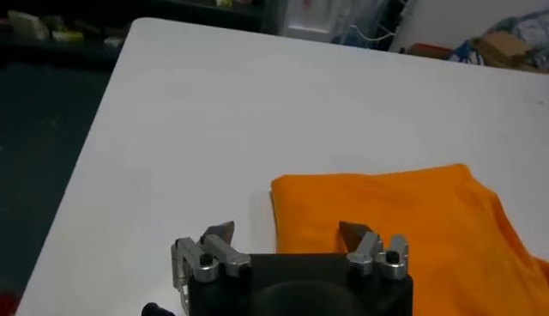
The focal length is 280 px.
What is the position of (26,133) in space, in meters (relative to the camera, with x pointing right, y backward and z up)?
(-1.107, -1.230, 0.119)

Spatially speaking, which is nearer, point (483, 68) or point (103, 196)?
point (103, 196)

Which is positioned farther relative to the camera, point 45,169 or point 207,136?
point 45,169

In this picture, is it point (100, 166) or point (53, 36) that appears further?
point (53, 36)

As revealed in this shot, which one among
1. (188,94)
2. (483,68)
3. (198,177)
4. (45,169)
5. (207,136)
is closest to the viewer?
(198,177)

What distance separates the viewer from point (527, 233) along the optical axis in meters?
0.34

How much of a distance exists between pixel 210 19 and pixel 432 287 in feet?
6.09

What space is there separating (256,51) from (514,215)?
1.500 ft

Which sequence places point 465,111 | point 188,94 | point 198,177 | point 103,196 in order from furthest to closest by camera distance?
point 465,111 > point 188,94 > point 198,177 > point 103,196

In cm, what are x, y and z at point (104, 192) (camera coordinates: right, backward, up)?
(-16.0, -25.9, -3.0)

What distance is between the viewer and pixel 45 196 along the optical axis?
1062 mm

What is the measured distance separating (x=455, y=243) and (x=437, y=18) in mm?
2283

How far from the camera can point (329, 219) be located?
27.3 centimetres

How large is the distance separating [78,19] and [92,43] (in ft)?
0.50

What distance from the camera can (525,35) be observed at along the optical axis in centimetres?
203.0

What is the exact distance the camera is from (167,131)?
32.8 centimetres

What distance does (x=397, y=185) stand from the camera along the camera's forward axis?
333 millimetres

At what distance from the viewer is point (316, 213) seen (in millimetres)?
273

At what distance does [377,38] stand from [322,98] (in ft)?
5.83

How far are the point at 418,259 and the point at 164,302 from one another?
0.23 meters

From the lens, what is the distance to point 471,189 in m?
0.34

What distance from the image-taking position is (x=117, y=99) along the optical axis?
34.8cm

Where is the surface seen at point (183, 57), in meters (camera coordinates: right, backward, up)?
(-0.149, -0.445, 0.162)
